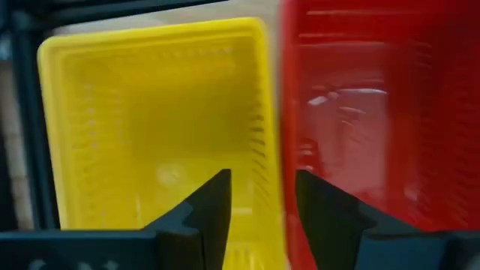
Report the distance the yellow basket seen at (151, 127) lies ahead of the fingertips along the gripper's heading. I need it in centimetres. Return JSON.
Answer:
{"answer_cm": 12.1}
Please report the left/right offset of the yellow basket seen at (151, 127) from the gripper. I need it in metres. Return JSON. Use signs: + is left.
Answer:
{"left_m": 0.096}
